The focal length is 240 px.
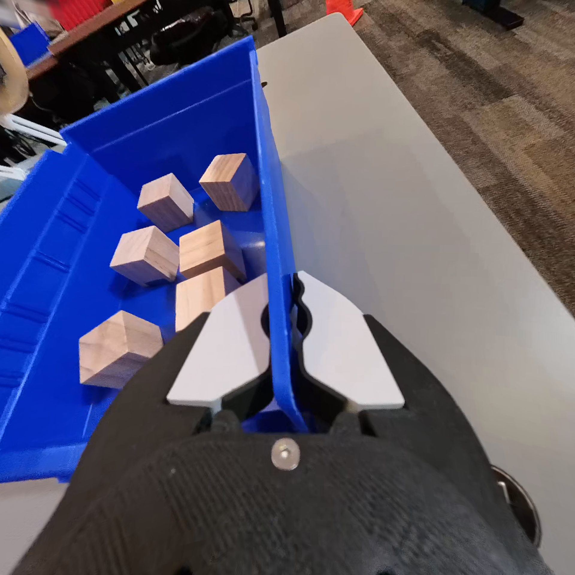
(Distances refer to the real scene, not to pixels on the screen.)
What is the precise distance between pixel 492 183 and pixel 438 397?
4.183 feet

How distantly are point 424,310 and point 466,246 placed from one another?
0.057 m

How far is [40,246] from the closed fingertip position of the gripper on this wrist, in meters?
0.205

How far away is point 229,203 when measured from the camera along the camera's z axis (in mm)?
242

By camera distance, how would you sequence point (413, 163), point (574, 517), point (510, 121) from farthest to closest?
point (510, 121) > point (413, 163) > point (574, 517)

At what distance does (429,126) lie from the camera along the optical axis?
48.15 inches

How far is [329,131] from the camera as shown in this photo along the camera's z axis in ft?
0.909

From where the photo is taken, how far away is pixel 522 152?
992 millimetres

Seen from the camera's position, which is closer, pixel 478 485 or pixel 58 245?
pixel 478 485

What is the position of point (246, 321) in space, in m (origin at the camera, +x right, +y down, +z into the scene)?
(-0.016, 0.013, 0.092)

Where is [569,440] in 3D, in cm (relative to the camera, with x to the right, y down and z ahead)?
(12.9, 7.0, 11.0)

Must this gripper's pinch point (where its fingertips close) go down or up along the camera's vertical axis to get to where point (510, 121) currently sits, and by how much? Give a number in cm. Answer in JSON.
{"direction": "up", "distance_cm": 74.0}

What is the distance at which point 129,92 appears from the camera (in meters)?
3.194

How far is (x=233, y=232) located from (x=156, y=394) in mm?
196

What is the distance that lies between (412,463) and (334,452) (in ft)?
0.052

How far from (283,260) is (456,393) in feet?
0.391

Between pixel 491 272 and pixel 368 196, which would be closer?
pixel 491 272

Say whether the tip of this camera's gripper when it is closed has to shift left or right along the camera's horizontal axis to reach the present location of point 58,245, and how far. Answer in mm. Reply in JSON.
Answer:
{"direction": "left", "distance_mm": 195}

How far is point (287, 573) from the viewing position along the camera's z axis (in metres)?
0.037

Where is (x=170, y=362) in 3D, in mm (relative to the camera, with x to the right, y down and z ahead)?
(-36, 23, 75)

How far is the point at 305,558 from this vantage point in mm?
38

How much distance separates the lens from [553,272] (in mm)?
762

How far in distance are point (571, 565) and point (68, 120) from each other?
2444mm

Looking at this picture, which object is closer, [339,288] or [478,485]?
[478,485]

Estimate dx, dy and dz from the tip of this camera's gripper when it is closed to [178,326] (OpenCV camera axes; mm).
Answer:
(-74, 33, 18)

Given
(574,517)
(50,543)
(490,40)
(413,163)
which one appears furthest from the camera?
(490,40)

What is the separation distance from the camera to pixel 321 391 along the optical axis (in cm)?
6.9
